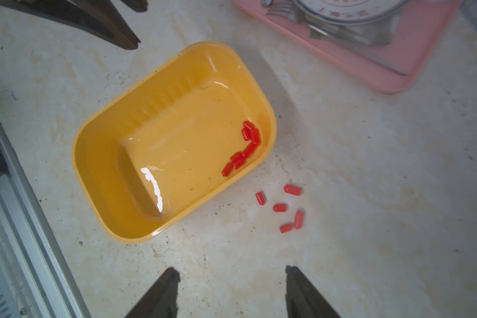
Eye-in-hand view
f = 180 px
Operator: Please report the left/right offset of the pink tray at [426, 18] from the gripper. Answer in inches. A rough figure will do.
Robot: right: 11 inches
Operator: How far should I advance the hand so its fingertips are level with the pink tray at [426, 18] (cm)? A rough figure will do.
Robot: 26 centimetres
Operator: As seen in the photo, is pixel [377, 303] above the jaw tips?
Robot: no
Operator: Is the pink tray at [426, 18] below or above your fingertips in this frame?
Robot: above
